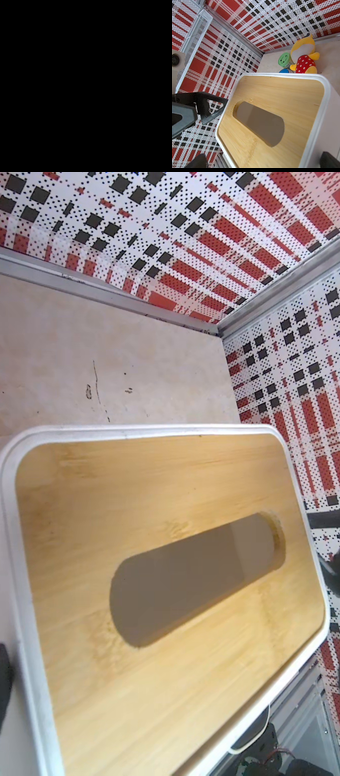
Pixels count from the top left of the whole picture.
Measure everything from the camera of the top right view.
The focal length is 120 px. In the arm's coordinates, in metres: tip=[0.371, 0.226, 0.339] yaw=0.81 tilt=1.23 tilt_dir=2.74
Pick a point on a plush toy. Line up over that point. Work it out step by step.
Plush toy: at (304, 59)
Where the gripper would land: (277, 164)
Gap right in the picture: about -0.017 m, ignoring height (the point only appears right of the landing spot because of the viewpoint)
Gap up in the picture: about 0.363 m
Picture right, in the arm's axes = (cos(yaw), sin(yaw)) = (cos(0.81), sin(0.81)) = (0.689, 0.724)
Picture up, in the arm's axes = (-sin(yaw), cos(yaw)) = (-0.724, 0.689)
Move = gap right * picture right + gap up * picture up = -0.017 * (0.689, 0.724) + 0.363 * (-0.724, 0.689) = (-0.275, 0.238) m
New position = tip + move = (0.371, 0.226) + (-0.275, 0.238) = (0.096, 0.464) m
Length of the move = sqrt((-0.275)^2 + 0.238^2) = 0.364 m
Already lined up (within 0.02 m)? 0.364 >= 0.02, so no
